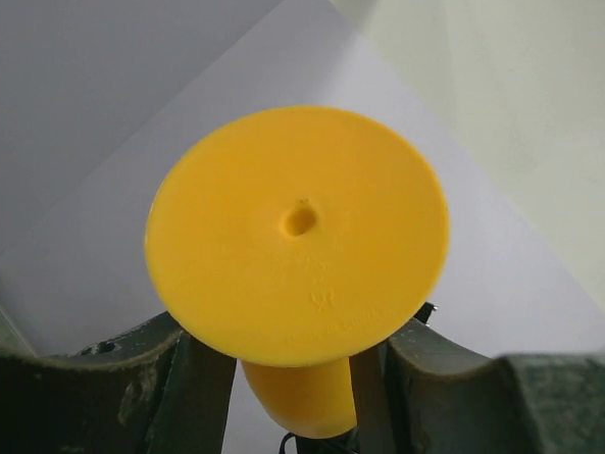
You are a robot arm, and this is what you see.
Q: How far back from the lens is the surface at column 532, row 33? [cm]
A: Maybe 81 centimeters.
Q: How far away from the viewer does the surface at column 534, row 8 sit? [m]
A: 0.81 meters, roughly.
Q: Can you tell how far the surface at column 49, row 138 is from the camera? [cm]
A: Maybe 68 centimeters.
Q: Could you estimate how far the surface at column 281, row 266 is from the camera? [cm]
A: It's roughly 9 centimeters from the lens.
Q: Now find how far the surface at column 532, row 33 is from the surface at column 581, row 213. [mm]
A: 384 millimeters
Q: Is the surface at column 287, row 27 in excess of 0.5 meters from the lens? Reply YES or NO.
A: YES
